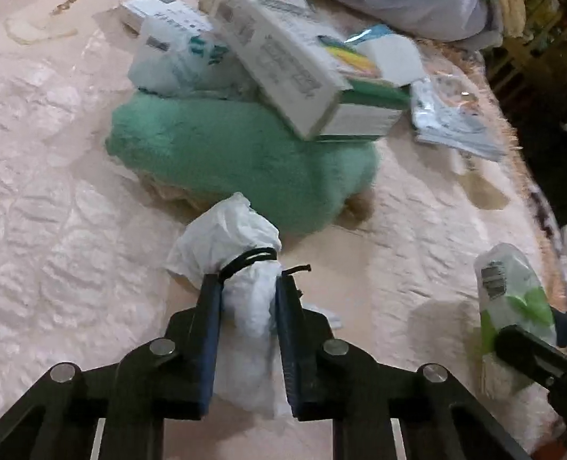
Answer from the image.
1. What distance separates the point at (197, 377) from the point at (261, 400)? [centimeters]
4.9
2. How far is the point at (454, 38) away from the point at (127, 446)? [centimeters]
48.4
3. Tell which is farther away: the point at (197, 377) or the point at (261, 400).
point at (261, 400)
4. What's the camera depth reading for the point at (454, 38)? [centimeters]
33.6
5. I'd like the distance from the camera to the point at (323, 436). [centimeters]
12.0
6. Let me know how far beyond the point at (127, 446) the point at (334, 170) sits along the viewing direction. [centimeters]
8.8
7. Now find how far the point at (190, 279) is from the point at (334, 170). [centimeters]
7.5
